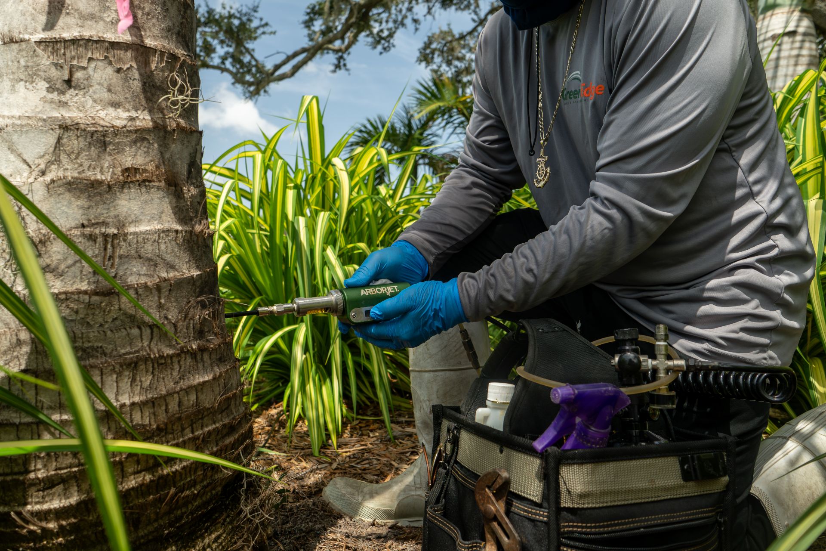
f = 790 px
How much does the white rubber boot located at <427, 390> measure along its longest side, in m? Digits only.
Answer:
0.40
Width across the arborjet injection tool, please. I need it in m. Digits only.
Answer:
0.05
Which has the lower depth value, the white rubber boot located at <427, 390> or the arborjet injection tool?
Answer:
arborjet injection tool
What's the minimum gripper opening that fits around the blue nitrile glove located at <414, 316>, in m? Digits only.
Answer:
0.08
